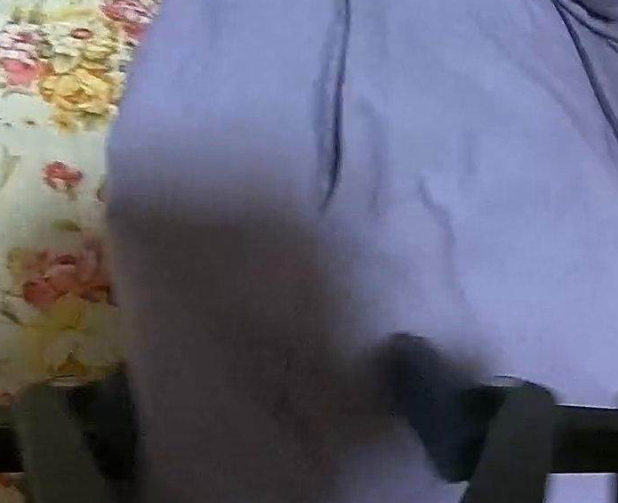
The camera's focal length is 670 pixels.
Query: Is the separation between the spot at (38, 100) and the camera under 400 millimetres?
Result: yes
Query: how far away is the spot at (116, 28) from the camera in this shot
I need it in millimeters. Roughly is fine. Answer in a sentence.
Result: That's 201 millimetres.
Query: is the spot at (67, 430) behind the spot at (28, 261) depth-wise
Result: no
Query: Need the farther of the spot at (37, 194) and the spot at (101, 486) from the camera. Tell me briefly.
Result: Probably the spot at (37, 194).
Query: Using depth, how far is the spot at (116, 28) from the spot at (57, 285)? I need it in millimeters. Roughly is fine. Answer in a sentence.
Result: The distance is about 93 millimetres.
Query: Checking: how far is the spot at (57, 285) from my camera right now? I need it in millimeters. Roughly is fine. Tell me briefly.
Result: Depth: 155 millimetres.
